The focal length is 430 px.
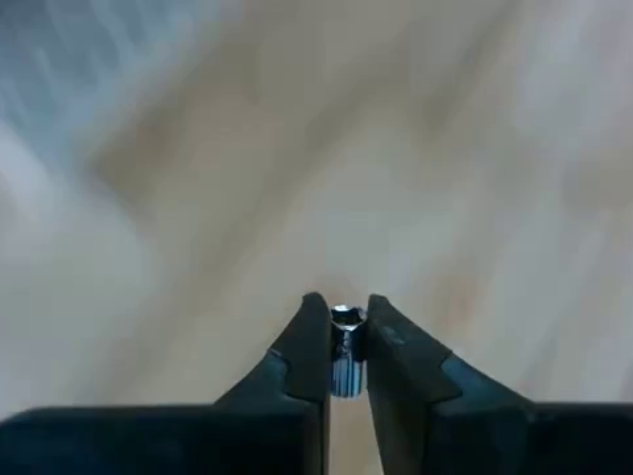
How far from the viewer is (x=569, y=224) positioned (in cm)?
27.0

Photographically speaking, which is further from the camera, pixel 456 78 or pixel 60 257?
pixel 456 78

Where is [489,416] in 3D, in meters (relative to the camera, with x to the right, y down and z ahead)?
(0.018, 0.018, 0.044)

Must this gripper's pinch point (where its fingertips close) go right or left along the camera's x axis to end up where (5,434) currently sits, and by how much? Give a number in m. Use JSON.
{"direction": "left", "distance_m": 0.034}

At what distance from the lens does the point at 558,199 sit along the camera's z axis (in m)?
0.274

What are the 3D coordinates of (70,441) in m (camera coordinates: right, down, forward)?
(-0.020, 0.017, 0.035)

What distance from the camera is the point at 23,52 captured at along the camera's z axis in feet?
0.991

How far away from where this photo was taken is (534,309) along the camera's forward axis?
0.837 ft

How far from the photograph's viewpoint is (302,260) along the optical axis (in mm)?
263

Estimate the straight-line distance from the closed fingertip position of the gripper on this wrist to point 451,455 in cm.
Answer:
5.9

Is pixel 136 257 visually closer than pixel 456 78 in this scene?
Yes

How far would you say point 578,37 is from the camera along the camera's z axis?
0.309m

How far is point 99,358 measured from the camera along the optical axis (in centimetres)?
24.6

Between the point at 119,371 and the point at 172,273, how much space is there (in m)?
0.063

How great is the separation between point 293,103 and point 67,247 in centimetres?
17.4

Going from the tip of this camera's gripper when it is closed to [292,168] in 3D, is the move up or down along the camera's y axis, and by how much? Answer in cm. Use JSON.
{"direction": "up", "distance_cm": 6.5}

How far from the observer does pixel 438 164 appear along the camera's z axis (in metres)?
0.281

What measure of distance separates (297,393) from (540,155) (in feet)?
0.916

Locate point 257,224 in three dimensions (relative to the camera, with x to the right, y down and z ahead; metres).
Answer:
(-0.037, -0.008, 0.269)

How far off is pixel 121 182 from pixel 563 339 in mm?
289

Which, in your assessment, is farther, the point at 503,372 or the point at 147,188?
the point at 147,188

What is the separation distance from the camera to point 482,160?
282 mm

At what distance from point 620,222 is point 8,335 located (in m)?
0.382

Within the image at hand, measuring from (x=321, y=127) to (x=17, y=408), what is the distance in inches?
9.83

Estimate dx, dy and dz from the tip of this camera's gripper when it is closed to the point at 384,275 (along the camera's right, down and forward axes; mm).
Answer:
(33, 3, 151)
